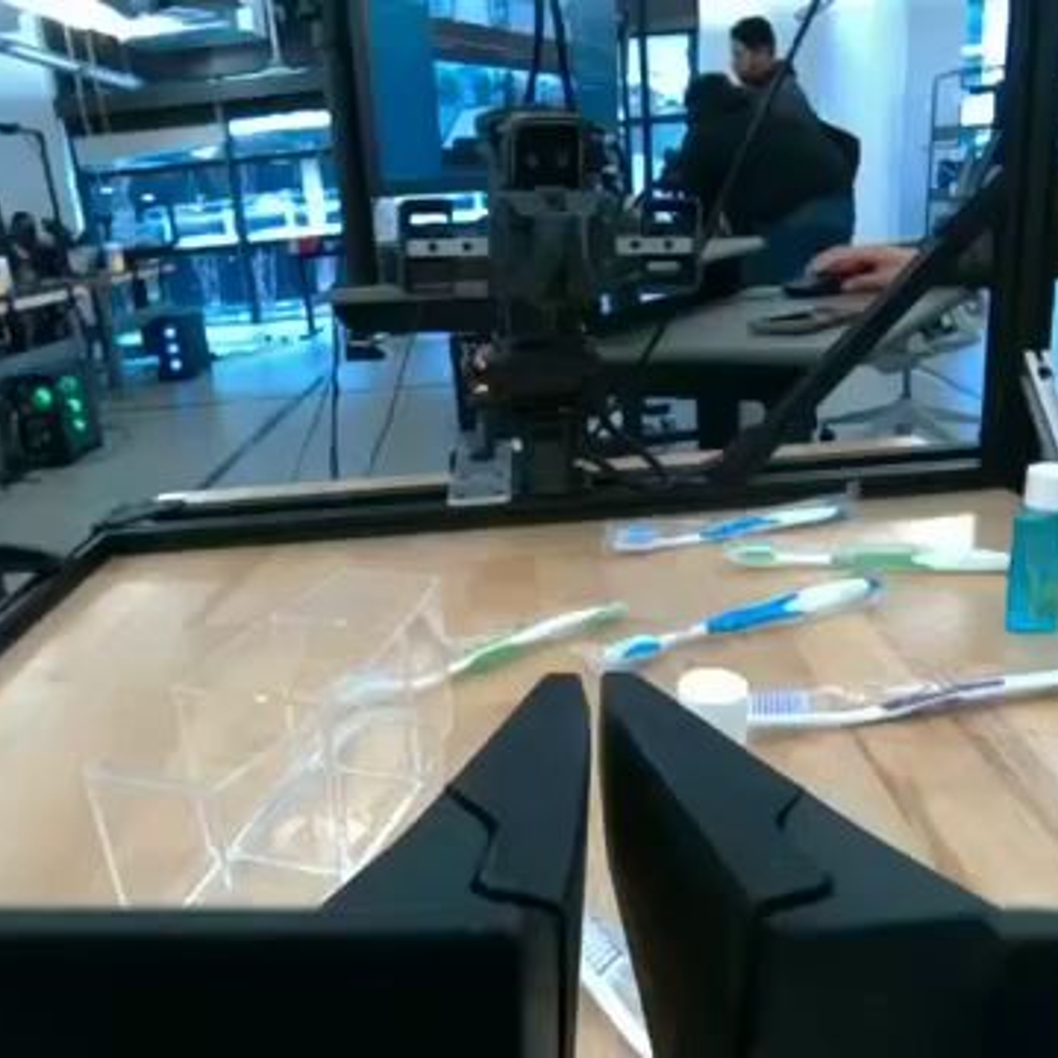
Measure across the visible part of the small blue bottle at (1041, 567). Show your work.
Real size ≈ 9.0 cm
Opposite edges: (1033, 631), (1054, 465)
Apparent size = √((1054 - 1033)² + (631 - 465)²) = 167 px
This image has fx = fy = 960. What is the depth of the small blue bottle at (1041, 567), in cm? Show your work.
Depth = focal length × real size / apparent size = 960 × 9.0 / 167 = 51.7 cm
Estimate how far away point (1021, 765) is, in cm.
39.7
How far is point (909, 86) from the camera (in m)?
4.16
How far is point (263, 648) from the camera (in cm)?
58.0
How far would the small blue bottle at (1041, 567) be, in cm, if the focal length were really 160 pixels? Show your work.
Depth = focal length × real size / apparent size = 160 × 9.0 / 167 = 8.6 cm
